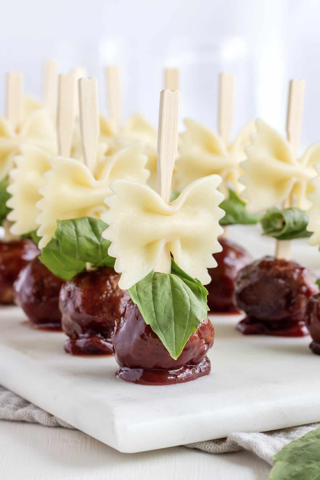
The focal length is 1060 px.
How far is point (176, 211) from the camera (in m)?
0.334
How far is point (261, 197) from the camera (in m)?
0.406
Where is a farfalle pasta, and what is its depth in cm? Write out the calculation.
Location: (163, 228)
Edges: (103, 235), (221, 217)
Span in pixels = sqrt((221 - 103)^2 + (235 - 217)^2) = 119 px
Real span ≈ 3.7 cm
Distance from the camera = focal length * real span / span in pixels = 1060 * 3.7 / 119 = 33.0 cm
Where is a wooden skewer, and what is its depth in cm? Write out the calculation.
Location: (166, 156)
Edges: (163, 272), (169, 91)
Span in pixels = sqrt((169 - 163)^2 + (272 - 91)^2) = 181 px
Real span ≈ 5.8 cm
Distance from the camera = focal length * real span / span in pixels = 1060 * 5.8 / 181 = 34.0 cm
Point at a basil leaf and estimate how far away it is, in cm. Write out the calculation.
Location: (171, 306)
Edges: (158, 272), (185, 344)
Span in pixels = sqrt((185 - 158)^2 + (344 - 272)^2) = 77 px
Real span ≈ 2.4 cm
Distance from the camera = focal length * real span / span in pixels = 1060 * 2.4 / 77 = 33.0 cm
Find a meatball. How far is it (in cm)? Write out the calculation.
Location: (154, 354)
Edges: (112, 342), (210, 362)
Span in pixels = sqrt((210 - 112)^2 + (362 - 342)^2) = 100 px
Real span ≈ 3.2 cm
Distance from the camera = focal length * real span / span in pixels = 1060 * 3.2 / 100 = 33.9 cm
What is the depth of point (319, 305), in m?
0.374
